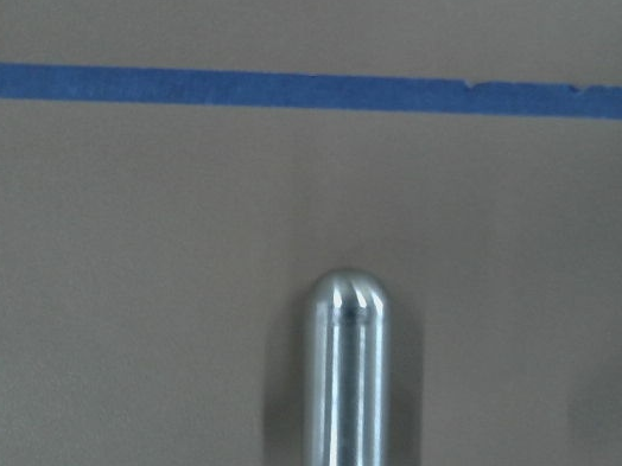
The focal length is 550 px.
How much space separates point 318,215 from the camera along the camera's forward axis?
0.531 ft

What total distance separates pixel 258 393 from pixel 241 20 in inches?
4.27

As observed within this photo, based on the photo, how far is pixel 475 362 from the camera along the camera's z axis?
168 millimetres

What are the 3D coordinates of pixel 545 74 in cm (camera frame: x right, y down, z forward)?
(6.8, -4.6, 16.1)

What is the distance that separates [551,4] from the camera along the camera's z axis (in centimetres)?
15.9

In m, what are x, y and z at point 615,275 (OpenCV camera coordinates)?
(0.092, 0.013, 0.167)

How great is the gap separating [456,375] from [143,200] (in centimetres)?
10.7

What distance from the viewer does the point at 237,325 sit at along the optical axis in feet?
0.54

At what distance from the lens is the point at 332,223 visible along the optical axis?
16.2 centimetres

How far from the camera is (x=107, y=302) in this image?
16.2 centimetres

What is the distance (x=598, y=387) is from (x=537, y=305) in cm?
3.3

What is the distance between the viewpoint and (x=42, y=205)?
15.8 cm

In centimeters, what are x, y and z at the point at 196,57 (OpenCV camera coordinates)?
(-3.2, -4.9, 15.6)

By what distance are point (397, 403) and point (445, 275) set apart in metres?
0.04

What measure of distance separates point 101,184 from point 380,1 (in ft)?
0.31

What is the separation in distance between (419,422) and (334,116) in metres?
0.10

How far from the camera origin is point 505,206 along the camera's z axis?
0.537 ft

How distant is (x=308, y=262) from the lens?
0.16 meters
